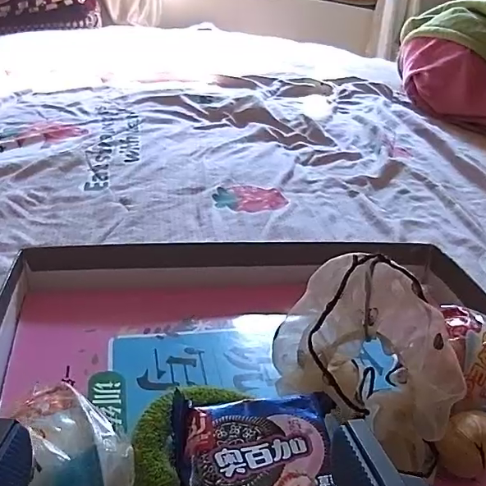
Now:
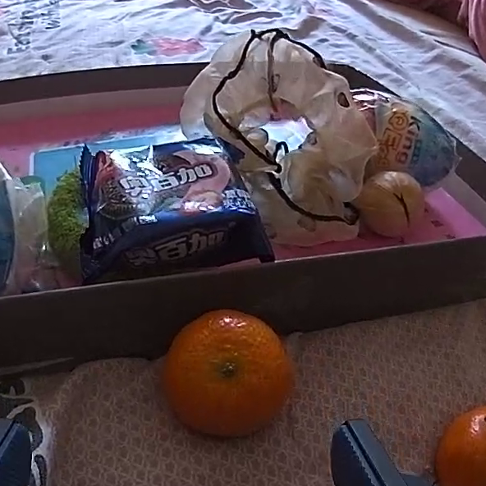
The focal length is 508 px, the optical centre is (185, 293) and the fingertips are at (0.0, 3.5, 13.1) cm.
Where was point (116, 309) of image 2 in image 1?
out of view
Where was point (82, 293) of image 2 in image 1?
out of view
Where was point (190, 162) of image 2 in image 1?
[285, 433]
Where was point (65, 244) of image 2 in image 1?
out of view
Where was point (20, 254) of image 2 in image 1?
out of view
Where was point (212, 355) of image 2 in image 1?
out of view
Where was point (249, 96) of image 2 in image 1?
[343, 328]
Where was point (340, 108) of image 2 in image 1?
[434, 352]
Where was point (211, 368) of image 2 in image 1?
out of view
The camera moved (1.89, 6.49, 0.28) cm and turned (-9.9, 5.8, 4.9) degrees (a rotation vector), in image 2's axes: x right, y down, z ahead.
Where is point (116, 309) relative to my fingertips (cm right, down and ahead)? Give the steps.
Same point in image 1: out of view, so can't triangulate
Estimated depth ~ 16.0 cm
Right of the camera = (x - centre x) * depth / focal length = (116 - 185) * 16.0 / 508 = -2.2 cm
Down from the camera = (y - centre y) * depth / focal length = (309 - 293) * 16.0 / 508 = 0.5 cm
Offset = (right, down, depth) - fingertips = (-2.2, 0.5, 16.0) - (0.0, 3.5, 13.1) = (-2.2, -3.0, 2.9) cm
Would the fingertips close on that exact spot? no
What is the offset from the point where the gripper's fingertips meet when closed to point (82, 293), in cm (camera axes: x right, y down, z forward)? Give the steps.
Same point in image 1: out of view, so can't triangulate
Estimated depth ~ 15.3 cm
Right of the camera = (x - centre x) * depth / focal length = (82 - 185) * 15.3 / 508 = -3.1 cm
Down from the camera = (y - centre y) * depth / focal length = (293 - 293) * 15.3 / 508 = 0.0 cm
Offset = (right, down, depth) - fingertips = (-3.1, 0.0, 15.3) - (0.0, 3.5, 13.1) = (-3.1, -3.5, 2.2) cm
Would the fingertips close on that exact spot? no
